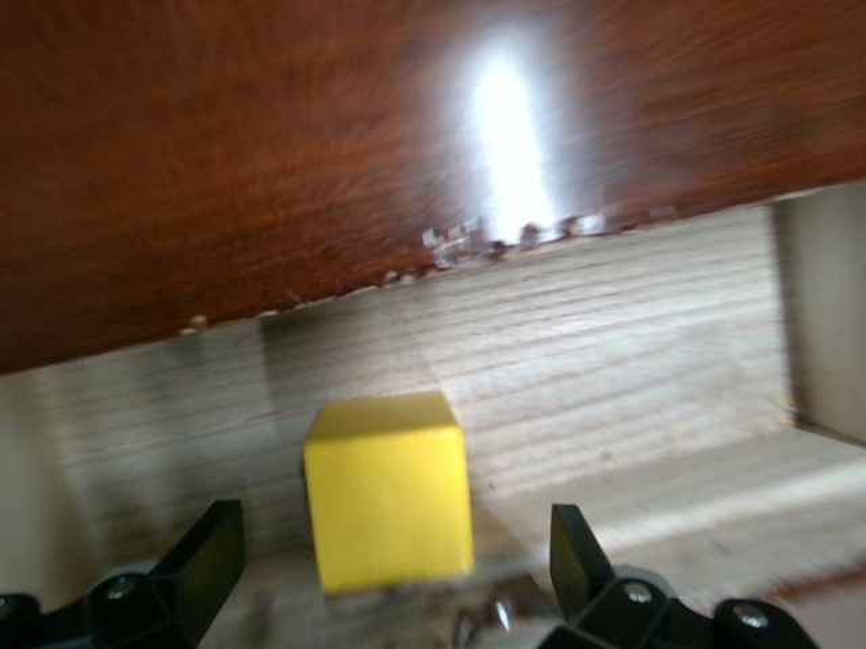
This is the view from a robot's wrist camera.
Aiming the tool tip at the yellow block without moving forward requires 0.4 cm left and 2.3 cm up.
